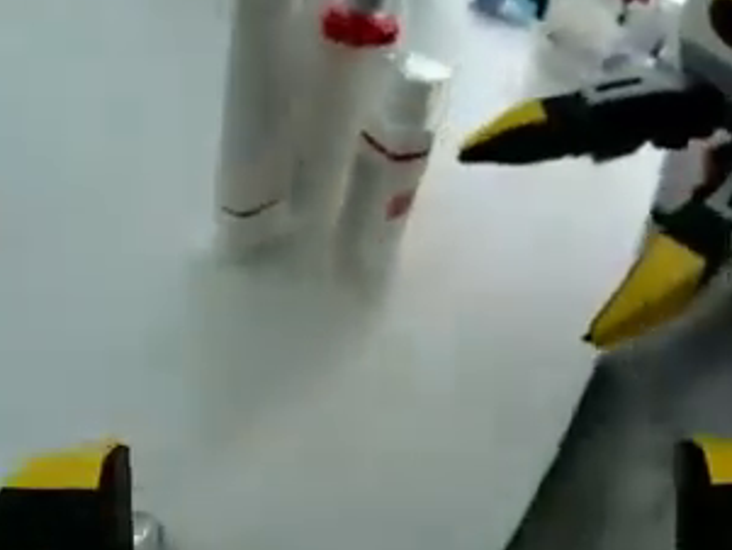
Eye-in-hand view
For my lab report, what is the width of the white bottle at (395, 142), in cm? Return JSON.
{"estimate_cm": 3.4}

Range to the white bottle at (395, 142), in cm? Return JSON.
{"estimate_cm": 23.3}

